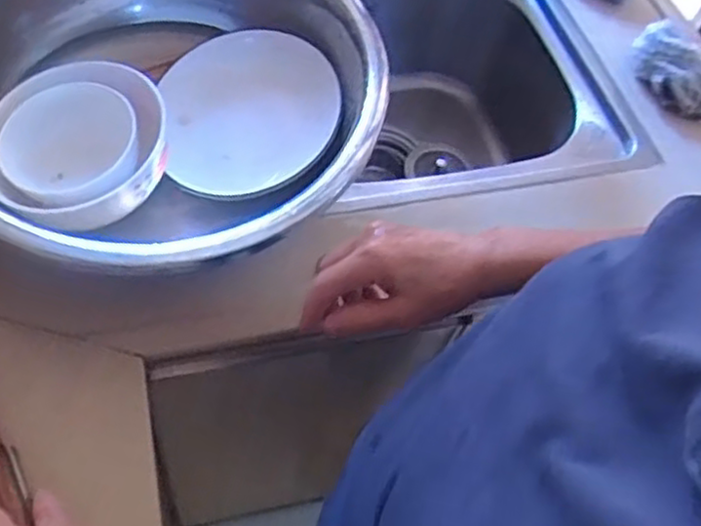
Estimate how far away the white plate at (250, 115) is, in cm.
67.0
